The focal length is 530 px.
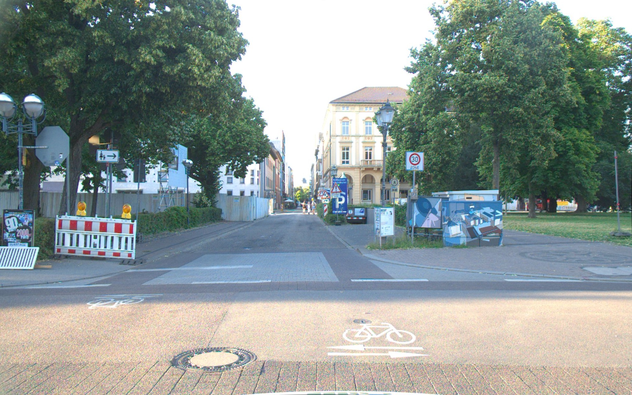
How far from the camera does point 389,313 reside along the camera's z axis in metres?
6.91

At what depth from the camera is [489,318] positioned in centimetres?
666

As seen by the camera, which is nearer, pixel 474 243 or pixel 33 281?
pixel 33 281

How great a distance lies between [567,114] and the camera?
1429 inches

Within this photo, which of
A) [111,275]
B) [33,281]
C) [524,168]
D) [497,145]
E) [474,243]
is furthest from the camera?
[524,168]

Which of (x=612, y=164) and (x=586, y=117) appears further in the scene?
(x=612, y=164)

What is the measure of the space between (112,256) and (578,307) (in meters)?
11.2

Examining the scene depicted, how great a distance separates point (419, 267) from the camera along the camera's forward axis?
12.2 meters

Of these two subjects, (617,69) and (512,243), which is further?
(617,69)

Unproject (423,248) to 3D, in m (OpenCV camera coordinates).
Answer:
(3.17, 1.59, 16.42)

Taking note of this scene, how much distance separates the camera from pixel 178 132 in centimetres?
2479

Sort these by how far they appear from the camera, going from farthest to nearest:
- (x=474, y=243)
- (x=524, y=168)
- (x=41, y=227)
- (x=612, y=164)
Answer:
(x=612, y=164), (x=524, y=168), (x=474, y=243), (x=41, y=227)

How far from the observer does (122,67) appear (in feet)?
50.4

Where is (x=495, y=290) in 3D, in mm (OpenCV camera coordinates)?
(2879, 1519, 8800)

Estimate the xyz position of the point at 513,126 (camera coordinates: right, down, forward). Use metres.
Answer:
(10.05, -3.38, 27.75)

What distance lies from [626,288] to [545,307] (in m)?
2.90

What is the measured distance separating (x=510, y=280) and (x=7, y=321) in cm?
831

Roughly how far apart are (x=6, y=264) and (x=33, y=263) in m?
0.56

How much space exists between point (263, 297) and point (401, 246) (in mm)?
9447

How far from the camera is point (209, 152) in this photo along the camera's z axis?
123 ft

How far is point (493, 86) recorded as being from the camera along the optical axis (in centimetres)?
2580

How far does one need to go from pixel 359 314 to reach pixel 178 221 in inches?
897

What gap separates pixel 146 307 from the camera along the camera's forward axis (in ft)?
24.2
